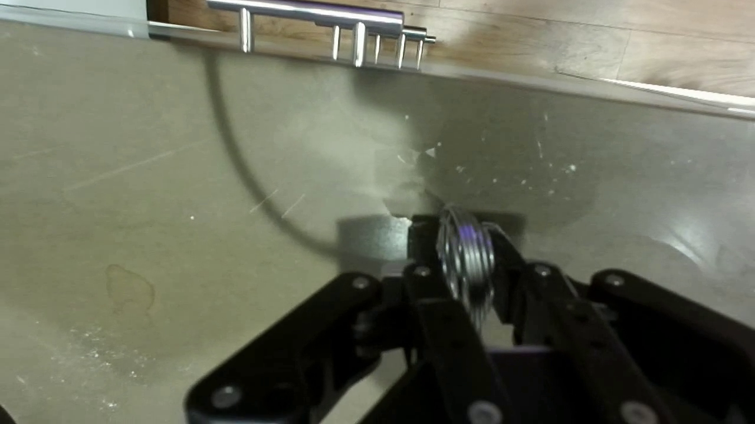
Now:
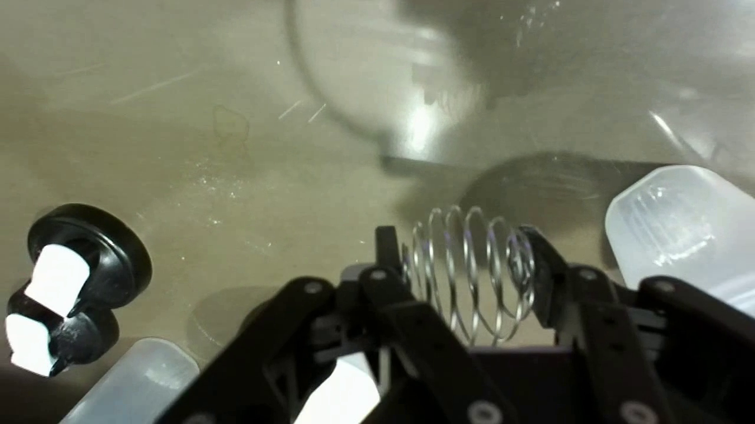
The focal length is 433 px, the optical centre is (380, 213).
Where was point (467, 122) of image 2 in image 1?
hidden
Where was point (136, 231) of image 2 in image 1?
[8, 407]
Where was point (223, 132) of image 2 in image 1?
[120, 297]
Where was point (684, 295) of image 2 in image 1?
on the gripper
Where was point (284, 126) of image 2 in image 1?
[200, 295]
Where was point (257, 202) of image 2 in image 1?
[166, 384]
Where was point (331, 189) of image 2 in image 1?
hidden
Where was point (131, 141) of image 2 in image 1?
[0, 299]
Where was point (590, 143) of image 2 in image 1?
hidden
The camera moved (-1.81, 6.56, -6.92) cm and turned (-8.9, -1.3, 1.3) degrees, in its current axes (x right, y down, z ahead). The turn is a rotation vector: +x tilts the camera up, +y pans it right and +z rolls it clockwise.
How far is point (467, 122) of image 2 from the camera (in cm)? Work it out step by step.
Same point in image 1: hidden, so can't triangulate
Depth: about 26.3 cm
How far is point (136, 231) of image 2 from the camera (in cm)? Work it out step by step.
Same point in image 1: (8, 407)
Lens distortion: small
Without the rotation = (8, 407) rotated by (8.9, 1.3, -1.3) degrees = (48, 336)
Disparity in y = 336 - 231 = 105 px
Pixels from centre = 336 - 213 = 123 px
Depth = (focal length * move down - pixels from centre * move ahead) / disparity = (433 * 6.56 - 123 * (-6.92)) / 105 = (2840.48 - (-851.16)) / 105 = 3691.64 / 105 = 35.2 cm
